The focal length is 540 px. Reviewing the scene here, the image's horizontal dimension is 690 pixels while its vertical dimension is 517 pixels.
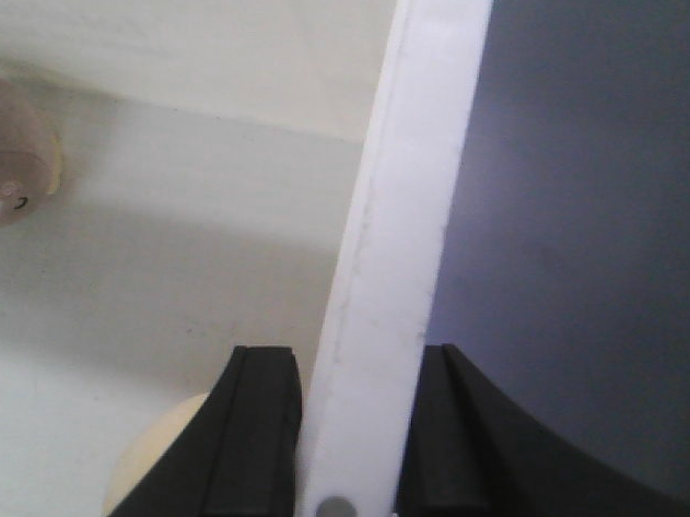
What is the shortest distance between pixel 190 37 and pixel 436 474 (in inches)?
9.55

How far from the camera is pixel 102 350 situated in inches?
12.40

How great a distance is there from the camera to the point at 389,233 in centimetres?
9.5

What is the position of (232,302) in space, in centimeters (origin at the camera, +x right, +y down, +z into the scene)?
(-6.4, 2.5, 31.0)

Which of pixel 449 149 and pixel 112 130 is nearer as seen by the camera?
pixel 449 149

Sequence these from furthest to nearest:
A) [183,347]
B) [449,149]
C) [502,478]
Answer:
1. [183,347]
2. [449,149]
3. [502,478]

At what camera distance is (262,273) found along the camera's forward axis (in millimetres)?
316

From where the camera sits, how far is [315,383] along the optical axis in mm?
92

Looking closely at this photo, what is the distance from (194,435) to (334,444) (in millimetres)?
21

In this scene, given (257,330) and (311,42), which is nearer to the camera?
(311,42)

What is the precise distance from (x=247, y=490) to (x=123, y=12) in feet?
0.860

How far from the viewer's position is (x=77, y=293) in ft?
1.086

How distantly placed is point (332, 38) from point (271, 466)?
179mm

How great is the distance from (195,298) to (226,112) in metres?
0.107

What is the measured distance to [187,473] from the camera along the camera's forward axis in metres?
0.074

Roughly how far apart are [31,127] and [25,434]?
194 mm

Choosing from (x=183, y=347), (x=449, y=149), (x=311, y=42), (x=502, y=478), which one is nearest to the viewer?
(x=502, y=478)

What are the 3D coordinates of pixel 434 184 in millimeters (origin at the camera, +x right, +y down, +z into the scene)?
(16, -13, 97)

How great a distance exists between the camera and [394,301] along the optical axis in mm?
93

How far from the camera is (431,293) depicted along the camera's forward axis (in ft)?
0.307

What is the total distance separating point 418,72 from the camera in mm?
101

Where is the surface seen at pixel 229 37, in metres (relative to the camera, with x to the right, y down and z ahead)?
(-0.052, -0.100, 0.242)

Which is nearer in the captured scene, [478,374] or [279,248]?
[478,374]
